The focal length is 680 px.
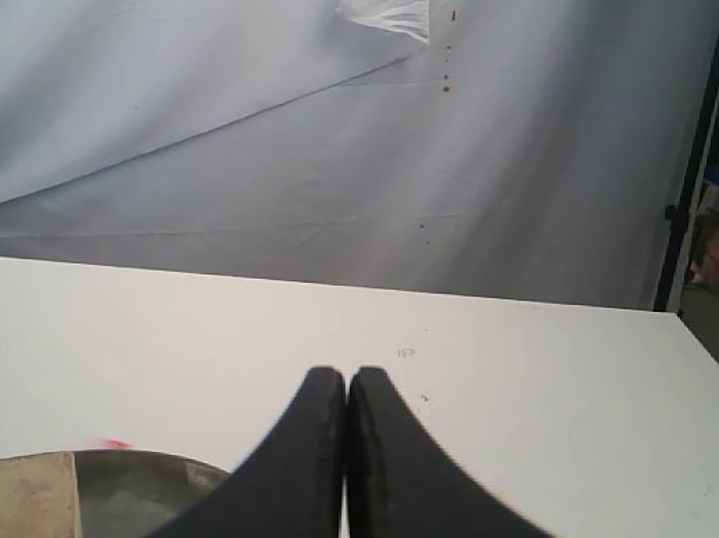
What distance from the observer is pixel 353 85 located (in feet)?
3.90

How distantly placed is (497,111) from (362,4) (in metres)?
0.30

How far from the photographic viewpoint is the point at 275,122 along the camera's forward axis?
120.4cm

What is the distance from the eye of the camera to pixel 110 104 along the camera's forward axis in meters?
1.17

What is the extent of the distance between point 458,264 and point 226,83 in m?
0.54

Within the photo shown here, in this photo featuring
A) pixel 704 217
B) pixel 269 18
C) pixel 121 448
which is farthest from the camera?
pixel 704 217

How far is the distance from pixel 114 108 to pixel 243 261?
35.4cm

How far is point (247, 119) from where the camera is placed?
1198 millimetres

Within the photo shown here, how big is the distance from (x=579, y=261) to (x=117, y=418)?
103.5 centimetres

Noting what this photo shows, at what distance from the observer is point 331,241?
4.238 feet

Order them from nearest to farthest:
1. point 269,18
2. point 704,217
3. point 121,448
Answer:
point 121,448 → point 269,18 → point 704,217

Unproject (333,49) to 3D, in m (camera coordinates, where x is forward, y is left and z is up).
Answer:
(1.159, 0.044, 0.374)

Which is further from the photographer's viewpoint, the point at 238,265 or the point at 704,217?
the point at 704,217

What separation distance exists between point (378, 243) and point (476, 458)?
2.767 ft

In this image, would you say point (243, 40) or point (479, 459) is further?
point (243, 40)

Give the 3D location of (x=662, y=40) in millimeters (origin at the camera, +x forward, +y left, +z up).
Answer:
(1181, -512, 387)

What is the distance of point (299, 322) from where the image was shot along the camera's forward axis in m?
0.64

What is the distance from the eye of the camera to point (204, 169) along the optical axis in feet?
4.03

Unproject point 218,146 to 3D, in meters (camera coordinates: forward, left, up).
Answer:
(1.213, 0.252, 0.220)

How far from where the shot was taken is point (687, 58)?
3.907ft

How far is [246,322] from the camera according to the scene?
0.63 meters

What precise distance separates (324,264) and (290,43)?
406mm

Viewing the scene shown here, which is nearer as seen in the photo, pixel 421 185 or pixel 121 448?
pixel 121 448
